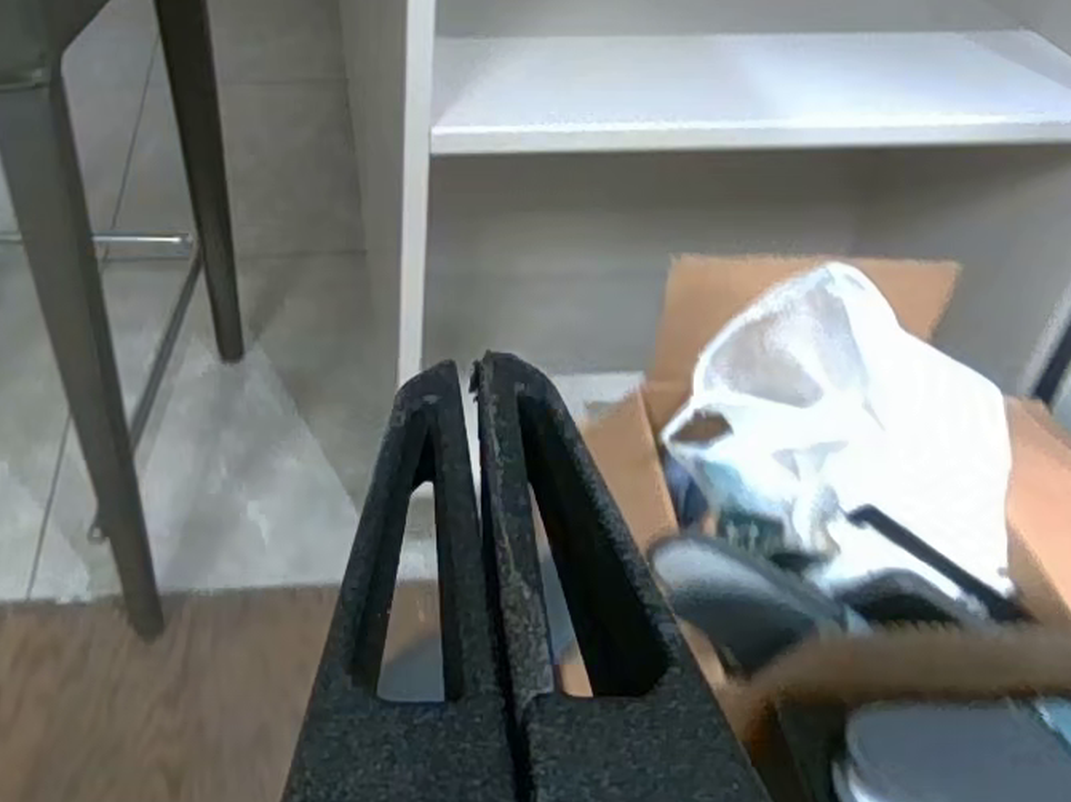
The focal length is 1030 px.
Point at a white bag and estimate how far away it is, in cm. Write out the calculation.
Location: (836, 419)
Endpoints: (721, 331), (1008, 578)
Span in the image = √((1008 - 721)² + (578 - 331)²) = 379 px
Real span ≈ 27.1 cm
Distance = focal length · real span / span in the image = 1030 · 27.1 / 379 = 73.6 cm
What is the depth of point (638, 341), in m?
1.121
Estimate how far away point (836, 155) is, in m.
1.152
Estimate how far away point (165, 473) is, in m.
1.114
